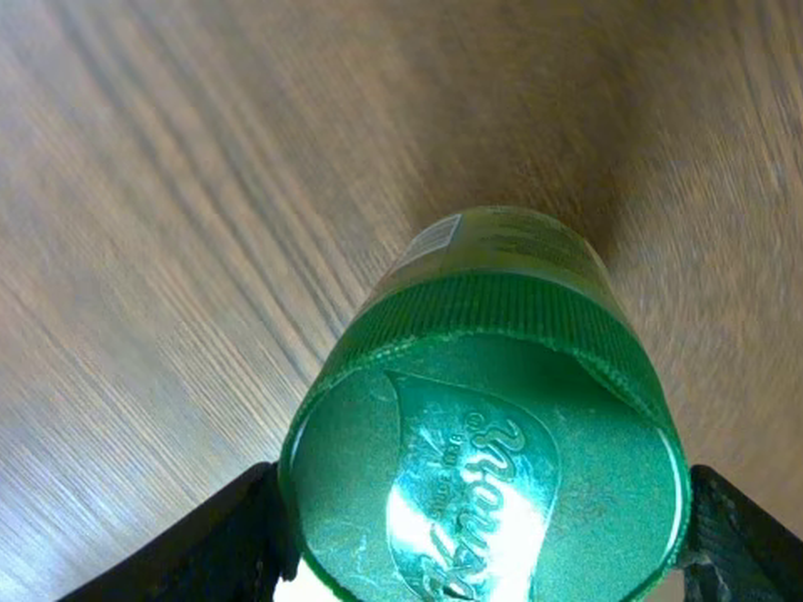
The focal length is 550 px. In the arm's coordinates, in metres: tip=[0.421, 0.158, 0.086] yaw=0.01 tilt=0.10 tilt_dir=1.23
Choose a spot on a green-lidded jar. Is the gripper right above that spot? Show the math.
Green-lidded jar: at (485, 470)
Going straight down, the gripper lands at: (470, 498)
Gap right in the picture: about 0.002 m
Gap up in the picture: about 0.012 m
Picture right, in the arm's axes = (cos(yaw), sin(yaw)) = (cos(0.01), sin(0.01)) = (1.000, 0.010)
Picture up, in the arm's axes = (-sin(yaw), cos(yaw)) = (-0.010, 1.000)
Move = gap right * picture right + gap up * picture up = 0.002 * (1.000, 0.010) + 0.012 * (-0.010, 1.000) = (0.002, 0.012) m
Goal = tip + move = (0.421, 0.158) + (0.002, 0.012) = (0.423, 0.170) m
Distance to move = sqrt(0.002^2 + 0.012^2) = 0.012 m
Lined up (within 0.02 m)? 0.012 < 0.02, so yes
